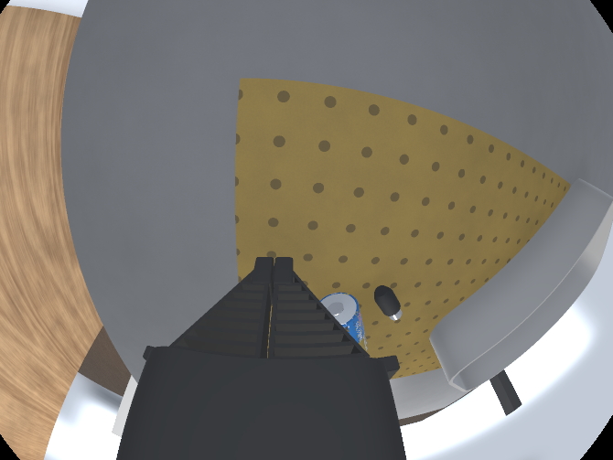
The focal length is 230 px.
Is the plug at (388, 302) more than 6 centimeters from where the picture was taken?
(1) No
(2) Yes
2
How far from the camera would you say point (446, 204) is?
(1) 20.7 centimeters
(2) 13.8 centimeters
2
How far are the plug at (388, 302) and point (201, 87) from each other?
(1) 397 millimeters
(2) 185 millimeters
2
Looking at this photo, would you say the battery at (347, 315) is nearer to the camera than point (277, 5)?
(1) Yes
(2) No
2
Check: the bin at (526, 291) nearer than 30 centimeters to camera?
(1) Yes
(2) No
1
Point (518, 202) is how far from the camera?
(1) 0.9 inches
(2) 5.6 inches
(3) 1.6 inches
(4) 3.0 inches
2
